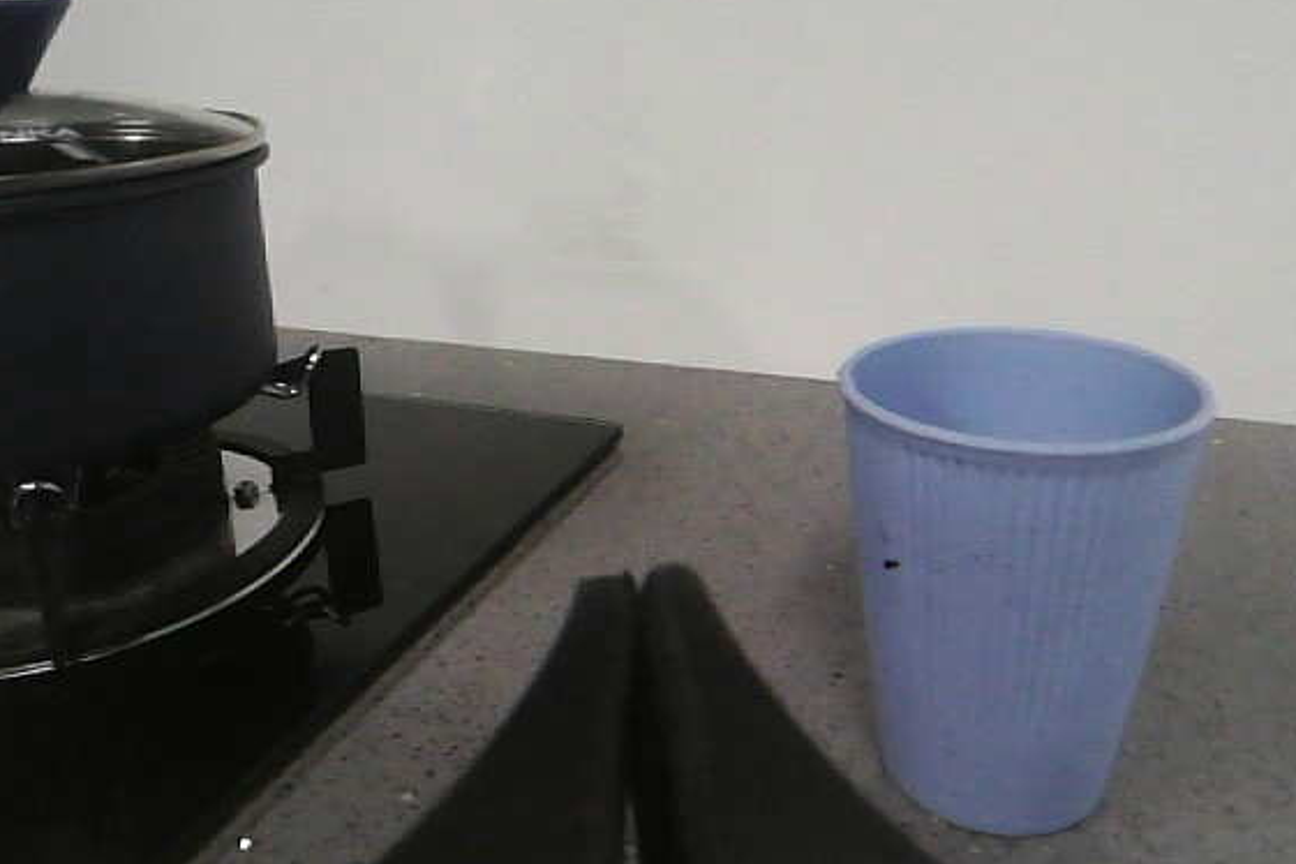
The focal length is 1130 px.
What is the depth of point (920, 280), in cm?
55.6
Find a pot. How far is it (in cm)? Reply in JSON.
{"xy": [91, 301], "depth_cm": 32.8}
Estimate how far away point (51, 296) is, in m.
0.321
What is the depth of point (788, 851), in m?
0.062
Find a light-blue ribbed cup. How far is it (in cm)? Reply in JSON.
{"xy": [1024, 458], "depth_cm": 22.7}
